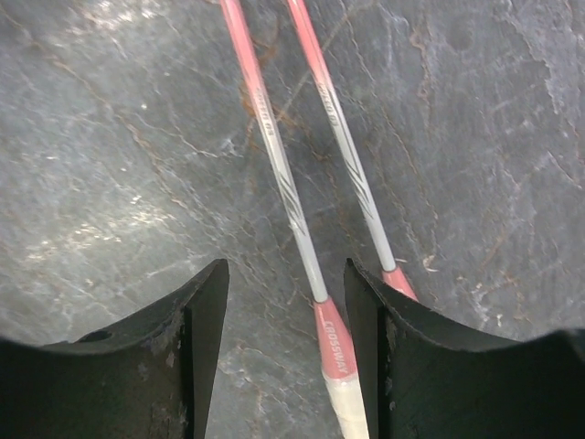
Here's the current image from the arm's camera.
Prompt: Estimate the distance from the camera to point (557, 38). Report lengths in cm.
Response: About 17.6 centimetres.

Prompt: Given 9 centimetres, is point (412, 209) nearer the camera than that? (yes/no)
Response: No.

Prompt: Estimate how far from the lens point (581, 281) is. Report lengths in cm.
Response: About 23.2 centimetres.

Prompt: What's the distance to point (442, 93) from the camera position? Report lengths in cm.
Response: About 17.4 centimetres.

Prompt: Is it the case that point (110, 197) is closer to the camera than point (272, 347)? (yes/no)
Response: Yes.

Prompt: Distance from camera to point (170, 80): does it exceed 36 centimetres? (yes/no)
Response: No.

